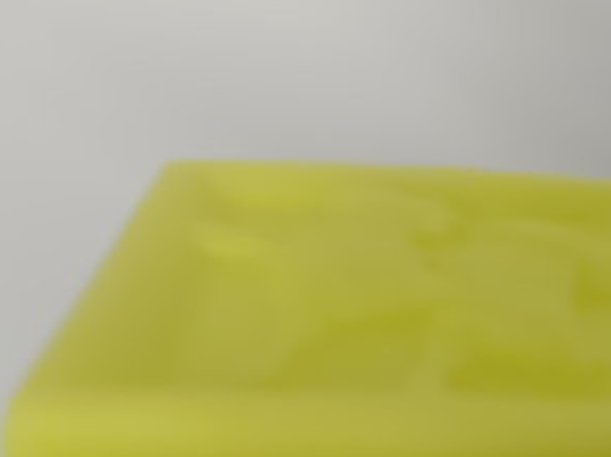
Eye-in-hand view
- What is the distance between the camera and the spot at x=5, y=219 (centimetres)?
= 35.9
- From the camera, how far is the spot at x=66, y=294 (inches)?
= 14.4
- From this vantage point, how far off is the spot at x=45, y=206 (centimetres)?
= 35.7
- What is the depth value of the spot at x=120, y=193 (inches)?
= 13.9
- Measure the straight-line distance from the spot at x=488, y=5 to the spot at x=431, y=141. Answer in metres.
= 0.047
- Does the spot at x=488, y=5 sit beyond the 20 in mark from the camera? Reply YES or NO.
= NO
